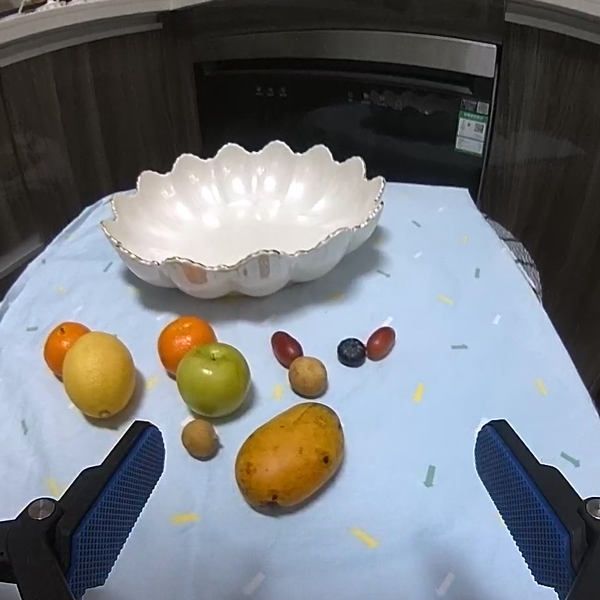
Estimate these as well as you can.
Prompt: Which direction, left or right as seen in the image, should the green apple be nudged to get it farther from the lemon?
Response: right

Prompt: If this photo were flipped vertically, top to bottom, would the green apple be on the left or right side of the dark berry?
Response: left

Prompt: To fix the centring error on the lemon, should the camera be rotated right or left?
Response: left

Prompt: With y measured upward from the image's bottom edge, is the y of the mango greater than the y of the dark berry?
Response: no

